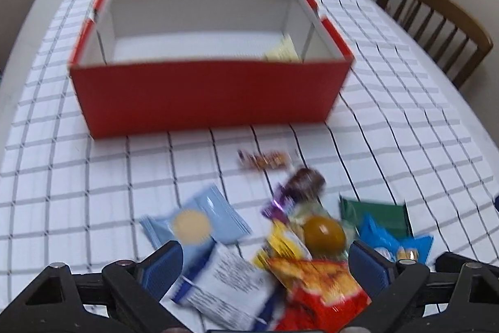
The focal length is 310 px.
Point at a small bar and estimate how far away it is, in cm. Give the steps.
Location: (266, 159)
Endpoints: (238, 160), (291, 161)
Size in the image = sqrt((291 - 238)^2 + (161 - 160)^2) = 53 px
True size ≈ 5.8 cm
Distance = focal length * true size / size in the image = 310 * 5.8 / 53 = 33.9 cm
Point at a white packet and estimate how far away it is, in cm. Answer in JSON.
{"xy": [224, 285], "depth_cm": 23.9}
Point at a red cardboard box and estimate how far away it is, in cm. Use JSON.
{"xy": [208, 95], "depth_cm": 29.3}
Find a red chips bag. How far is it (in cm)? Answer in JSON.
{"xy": [318, 291], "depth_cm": 20.6}
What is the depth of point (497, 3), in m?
0.769
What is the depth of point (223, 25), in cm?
44.4
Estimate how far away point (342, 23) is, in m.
0.550
